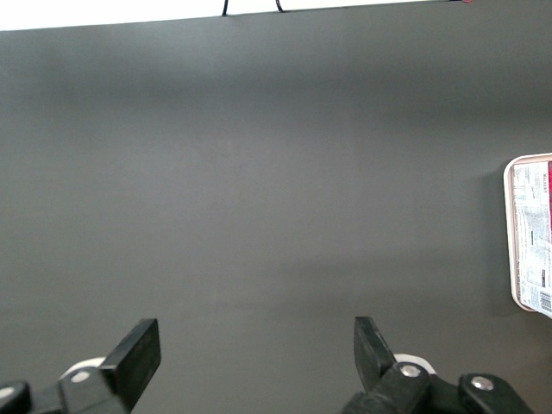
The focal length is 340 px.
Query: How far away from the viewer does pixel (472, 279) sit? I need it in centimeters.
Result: 57.5
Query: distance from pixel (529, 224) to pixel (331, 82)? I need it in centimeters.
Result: 38.8
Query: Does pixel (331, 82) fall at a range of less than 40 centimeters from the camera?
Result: No
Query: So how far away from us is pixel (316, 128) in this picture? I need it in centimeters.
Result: 56.5
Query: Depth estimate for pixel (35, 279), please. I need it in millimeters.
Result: 588
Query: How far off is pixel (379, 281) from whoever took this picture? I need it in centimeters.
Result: 58.1
